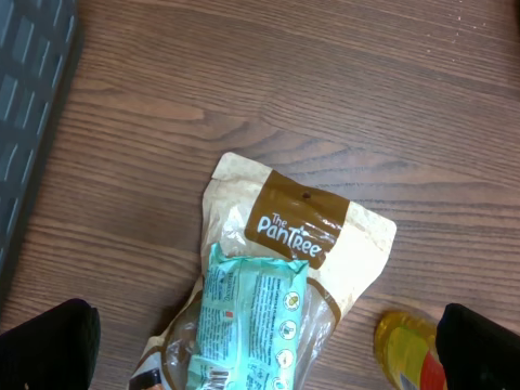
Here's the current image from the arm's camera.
<question>Which sideways move, left or right, gets the gripper away from the yellow bottle? Return JSON.</question>
<answer>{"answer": "left"}</answer>
<question>Is the teal packet inside the sphere of radius 10 cm centered on the gripper fingertips? Return JSON.</question>
<answer>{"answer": false}</answer>
<question>Is it true that advancing the gripper 30 cm would make its fingertips undershoot the yellow bottle? Return JSON.</question>
<answer>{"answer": false}</answer>
